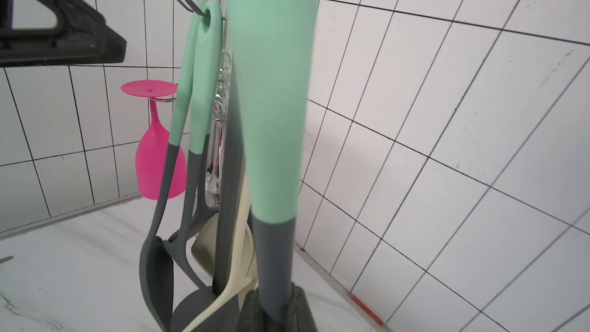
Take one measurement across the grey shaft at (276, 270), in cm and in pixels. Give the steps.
True span ≈ 1.0 cm
Edges: (257, 269), (291, 271)
Apparent span = √((291 - 257)² + (271 - 269)²) = 34 px
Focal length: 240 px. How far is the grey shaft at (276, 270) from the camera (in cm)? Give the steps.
Distance from the camera = focal length · true span / apparent span = 240 · 1.0 / 34 = 7.1 cm
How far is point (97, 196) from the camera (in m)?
0.587
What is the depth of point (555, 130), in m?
0.261
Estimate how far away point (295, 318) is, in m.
0.075
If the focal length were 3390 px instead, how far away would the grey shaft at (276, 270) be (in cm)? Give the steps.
Distance from the camera = focal length · true span / apparent span = 3390 · 1.0 / 34 = 99.7 cm
